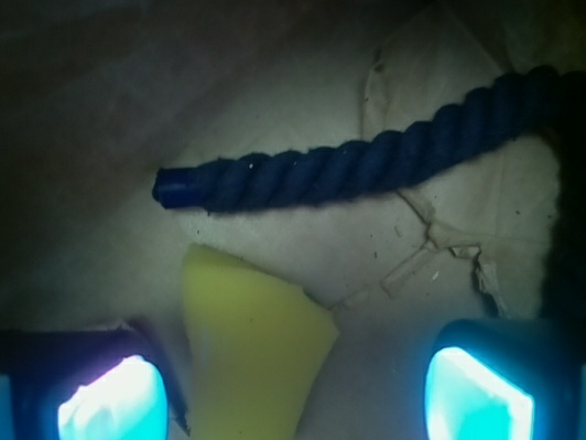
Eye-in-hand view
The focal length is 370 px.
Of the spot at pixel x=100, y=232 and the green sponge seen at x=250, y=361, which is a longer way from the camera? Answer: the spot at pixel x=100, y=232
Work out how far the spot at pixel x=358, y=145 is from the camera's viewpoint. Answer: 10.4 cm
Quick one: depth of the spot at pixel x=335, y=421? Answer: 11.7 cm
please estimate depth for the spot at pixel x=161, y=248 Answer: 11.7 cm
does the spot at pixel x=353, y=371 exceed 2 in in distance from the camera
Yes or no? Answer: yes
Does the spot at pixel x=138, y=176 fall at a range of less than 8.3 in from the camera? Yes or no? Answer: yes
